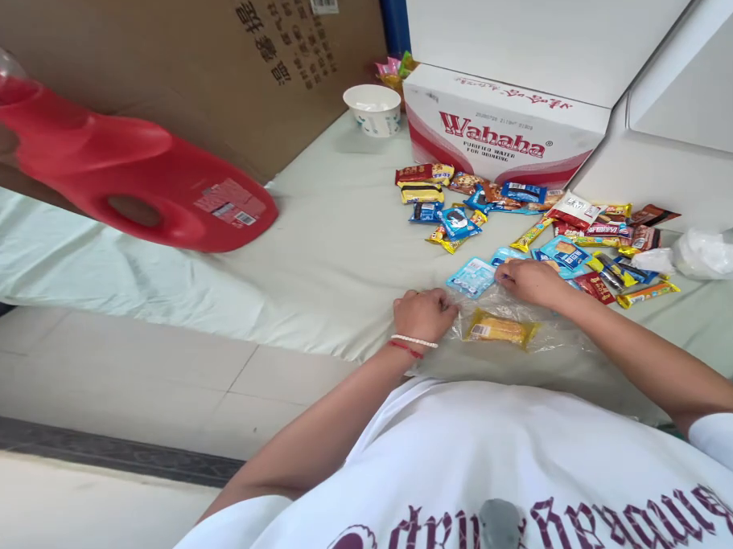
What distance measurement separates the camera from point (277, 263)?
54.0cm

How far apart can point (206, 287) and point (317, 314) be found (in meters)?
0.191

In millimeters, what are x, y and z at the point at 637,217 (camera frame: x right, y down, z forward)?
(517, -156, 347)

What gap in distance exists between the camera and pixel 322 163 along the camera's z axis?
62.7cm

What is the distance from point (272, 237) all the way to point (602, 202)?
0.629 metres

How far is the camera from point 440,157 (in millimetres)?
515

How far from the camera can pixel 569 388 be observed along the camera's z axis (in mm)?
313

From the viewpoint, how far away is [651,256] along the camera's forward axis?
30.4 centimetres

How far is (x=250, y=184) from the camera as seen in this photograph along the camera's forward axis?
1.656ft

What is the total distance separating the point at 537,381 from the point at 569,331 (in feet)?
0.389

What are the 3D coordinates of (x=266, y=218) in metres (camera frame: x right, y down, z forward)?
(-0.157, -0.129, 0.553)

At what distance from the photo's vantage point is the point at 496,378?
35.6 centimetres

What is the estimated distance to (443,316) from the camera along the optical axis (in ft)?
1.171

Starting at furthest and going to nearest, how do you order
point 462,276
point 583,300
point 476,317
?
point 462,276 > point 476,317 > point 583,300

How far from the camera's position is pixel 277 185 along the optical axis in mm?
614

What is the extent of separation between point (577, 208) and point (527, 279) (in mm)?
260

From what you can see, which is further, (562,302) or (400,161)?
(400,161)

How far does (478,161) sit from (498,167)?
0.141 feet

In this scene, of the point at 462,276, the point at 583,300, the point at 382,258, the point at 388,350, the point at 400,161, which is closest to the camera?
the point at 583,300

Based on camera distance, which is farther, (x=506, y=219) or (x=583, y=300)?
(x=506, y=219)

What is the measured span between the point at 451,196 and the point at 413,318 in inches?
13.73

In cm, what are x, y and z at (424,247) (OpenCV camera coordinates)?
(10.3, -6.6, 47.6)

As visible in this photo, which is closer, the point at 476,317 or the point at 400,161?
the point at 476,317
